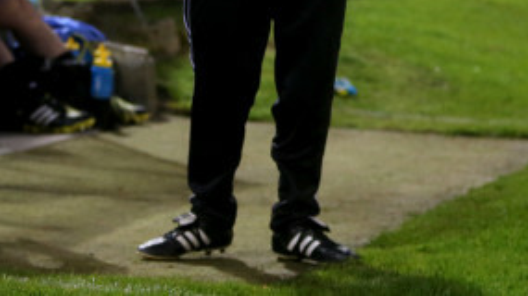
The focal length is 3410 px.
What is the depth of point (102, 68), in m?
17.598
